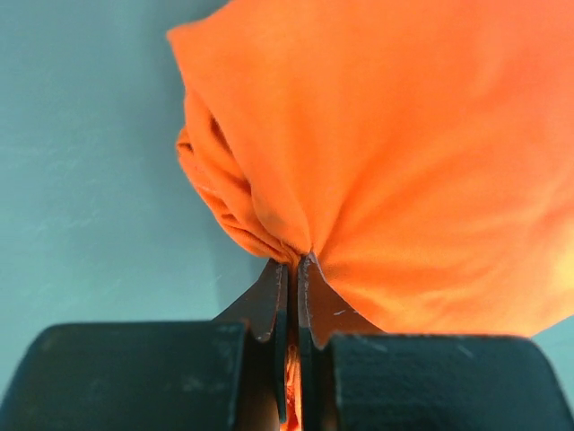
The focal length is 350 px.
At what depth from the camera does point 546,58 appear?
139 millimetres

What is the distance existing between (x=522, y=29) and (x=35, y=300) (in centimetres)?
23.3

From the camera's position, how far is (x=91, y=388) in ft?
0.101

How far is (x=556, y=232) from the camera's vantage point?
6.82 inches

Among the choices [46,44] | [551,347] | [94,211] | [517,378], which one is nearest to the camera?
[517,378]

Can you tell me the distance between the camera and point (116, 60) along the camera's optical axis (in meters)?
0.129

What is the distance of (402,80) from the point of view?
0.133 meters

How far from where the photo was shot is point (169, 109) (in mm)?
138

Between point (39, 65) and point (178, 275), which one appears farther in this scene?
point (178, 275)

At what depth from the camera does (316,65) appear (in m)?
0.125

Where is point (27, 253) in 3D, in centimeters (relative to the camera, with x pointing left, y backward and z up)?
(11.3, -14.8, -1.6)

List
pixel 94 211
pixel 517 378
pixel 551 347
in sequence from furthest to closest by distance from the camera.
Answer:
pixel 551 347, pixel 94 211, pixel 517 378

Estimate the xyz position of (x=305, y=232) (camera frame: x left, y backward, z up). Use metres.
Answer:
(-0.005, -0.136, -0.006)

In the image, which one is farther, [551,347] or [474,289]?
[551,347]

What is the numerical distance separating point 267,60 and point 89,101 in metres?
0.070

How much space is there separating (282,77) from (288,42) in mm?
11

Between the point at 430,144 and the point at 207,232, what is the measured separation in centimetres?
10.3

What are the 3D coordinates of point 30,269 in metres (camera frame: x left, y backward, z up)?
(0.114, -0.151, -0.023)

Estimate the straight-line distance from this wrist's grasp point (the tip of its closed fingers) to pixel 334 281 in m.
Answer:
0.020

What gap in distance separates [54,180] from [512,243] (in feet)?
0.675

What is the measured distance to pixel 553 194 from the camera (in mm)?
164

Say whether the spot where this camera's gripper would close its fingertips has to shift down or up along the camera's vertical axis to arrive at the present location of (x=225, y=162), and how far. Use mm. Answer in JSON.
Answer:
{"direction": "up", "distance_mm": 39}

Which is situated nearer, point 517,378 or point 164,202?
point 517,378

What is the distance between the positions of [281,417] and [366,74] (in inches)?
4.51

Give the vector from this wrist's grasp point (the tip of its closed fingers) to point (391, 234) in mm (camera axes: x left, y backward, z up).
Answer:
(-42, 0, 11)

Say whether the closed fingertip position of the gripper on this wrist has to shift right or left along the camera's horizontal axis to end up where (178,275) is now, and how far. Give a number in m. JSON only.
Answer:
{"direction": "left", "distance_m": 0.055}

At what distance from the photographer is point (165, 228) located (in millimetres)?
156
